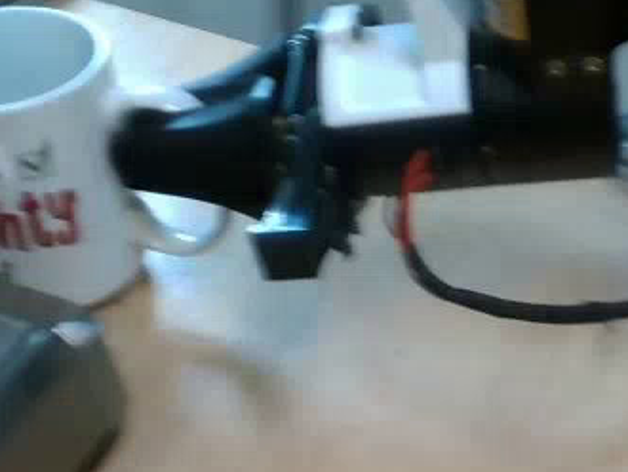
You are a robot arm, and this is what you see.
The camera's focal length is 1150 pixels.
Question: Could you tell me how far apart the white mug located at <0, 141> and the point at <6, 303> really are?
1: 12 cm
2: 6 cm
Answer: 2: 6 cm

Question: camera to the wooden table located at <526, 455> distance pls
1: 93 cm
2: 42 cm
Answer: 2: 42 cm

Question: If I'm looking through this camera, how far away is the white mug located at <0, 141>?
1: 41 cm
2: 69 cm
3: 25 cm
4: 15 cm
Answer: 1: 41 cm

Question: Estimate depth: the point at <56, 19>.
1: 180 cm
2: 92 cm
3: 47 cm
Answer: 3: 47 cm

Question: How much is the distance from the wooden table located at <526, 455> to the point at <282, 425>?
1: 9 cm
2: 17 cm
Answer: 1: 9 cm

Question: Is the point at <33, 429> less than 90 cm out from the lens?
1: No
2: Yes
Answer: 2: Yes

Question: Calculate the distance from the point at <56, 19> to the point at <120, 219>.
1: 8 cm
2: 6 cm
3: 12 cm
Answer: 1: 8 cm

Question: Give the depth of the point at <120, 219> relative to the camera.
1: 46 cm
2: 6 cm
3: 12 cm
4: 24 cm
Answer: 1: 46 cm

